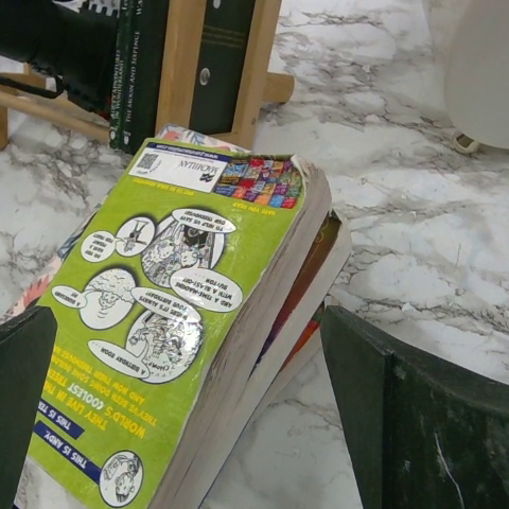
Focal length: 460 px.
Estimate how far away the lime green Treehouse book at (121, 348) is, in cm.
24.4
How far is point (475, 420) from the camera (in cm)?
6.6
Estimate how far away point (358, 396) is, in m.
0.115
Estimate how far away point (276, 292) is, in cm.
23.6
